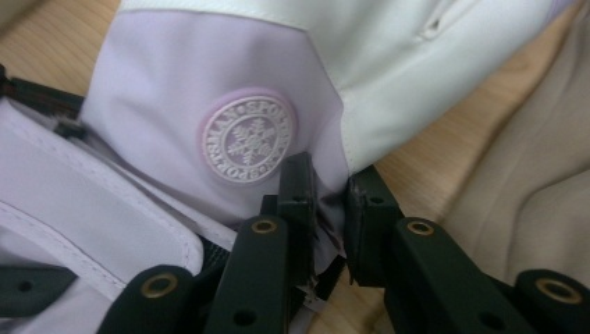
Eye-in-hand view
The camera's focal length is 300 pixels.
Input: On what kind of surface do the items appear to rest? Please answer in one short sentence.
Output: They appear to rest on a light brown surface with a wood-grain look.
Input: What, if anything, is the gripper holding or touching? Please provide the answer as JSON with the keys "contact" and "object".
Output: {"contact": true, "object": "pale lavender and white stitched material"}
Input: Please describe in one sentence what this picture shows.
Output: The picture shows a close view of black gripper jaws at a pale lavender and white stitched item bearing a round embossed emblem, with beige material to the right.
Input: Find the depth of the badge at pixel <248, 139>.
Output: It's 8.7 cm away.
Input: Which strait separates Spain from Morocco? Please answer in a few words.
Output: The Strait of Gibraltar
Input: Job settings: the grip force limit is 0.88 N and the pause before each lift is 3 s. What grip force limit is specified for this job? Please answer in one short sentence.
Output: The grip force limit is 0.88 N.
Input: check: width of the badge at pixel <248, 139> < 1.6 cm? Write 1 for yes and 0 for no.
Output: 0
